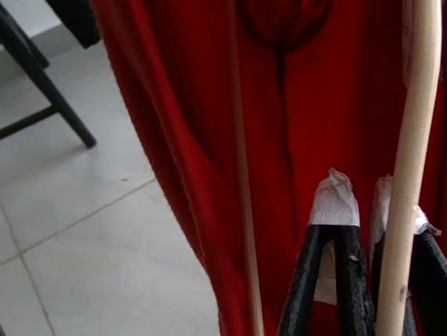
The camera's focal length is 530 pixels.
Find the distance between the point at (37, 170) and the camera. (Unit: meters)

The camera is 1.38 meters from the point at (37, 170).

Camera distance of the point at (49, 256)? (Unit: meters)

The point at (49, 256) sits about 1.20 meters away.

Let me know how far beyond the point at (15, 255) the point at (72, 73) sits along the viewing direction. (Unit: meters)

0.37 meters behind.

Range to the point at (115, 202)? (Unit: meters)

About 1.25 meters.

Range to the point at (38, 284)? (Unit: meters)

I'd say 1.16 meters.

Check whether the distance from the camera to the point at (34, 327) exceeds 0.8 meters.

yes

